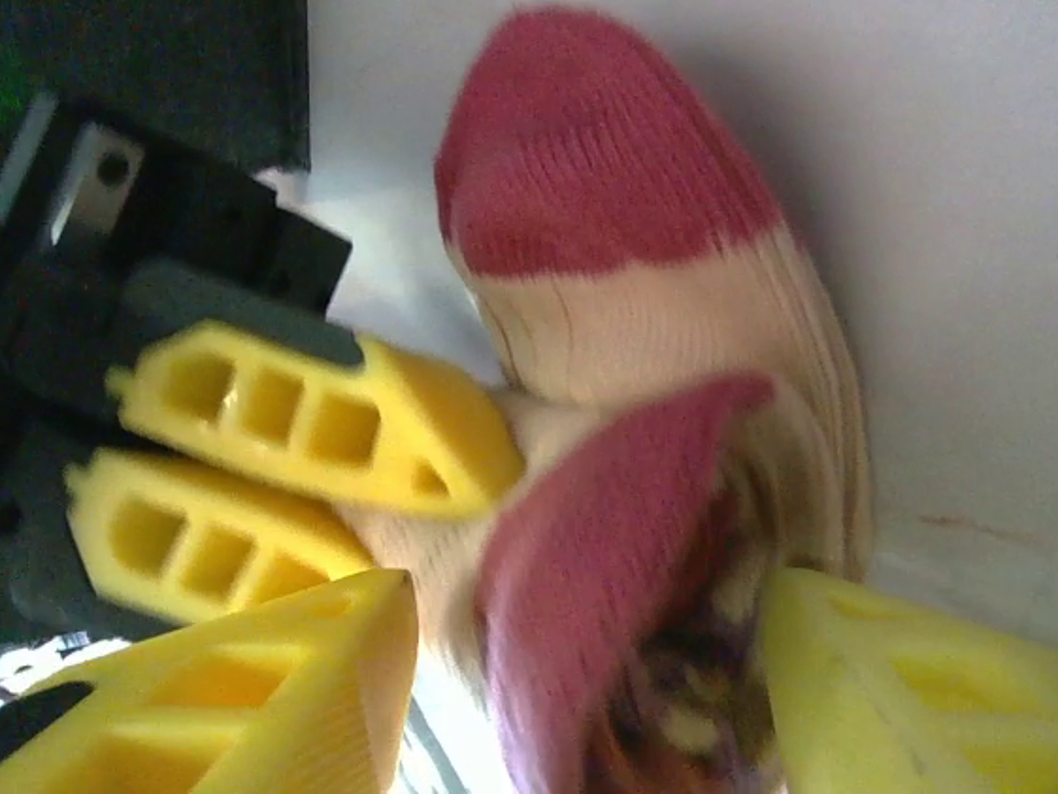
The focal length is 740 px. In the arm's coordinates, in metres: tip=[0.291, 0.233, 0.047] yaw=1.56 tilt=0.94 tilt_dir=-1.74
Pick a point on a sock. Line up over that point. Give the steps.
Sock: at (679, 276)
Spot straight below the gripper: (780, 512)
Gap right in the image ~ -0.006 m
Gap up in the image ~ 0.038 m
Image right, in the arm's axes = (cos(yaw), sin(yaw)) = (cos(1.56), sin(1.56)) = (0.011, 1.000)
Image up, in the arm's axes = (-sin(yaw), cos(yaw)) = (-1.000, 0.011)
Move = gap right * image right + gap up * image up = -0.006 * (0.011, 1.000) + 0.038 * (-1.000, 0.011) = (-0.038, -0.006) m
New position = tip + move = (0.291, 0.233) + (-0.038, -0.006) = (0.253, 0.227) m
Length of the move = sqrt((-0.038)**2 + (-0.006)**2) = 0.038 m
Lined up before the move (within 0.02 m)? 0.038 >= 0.02, so no
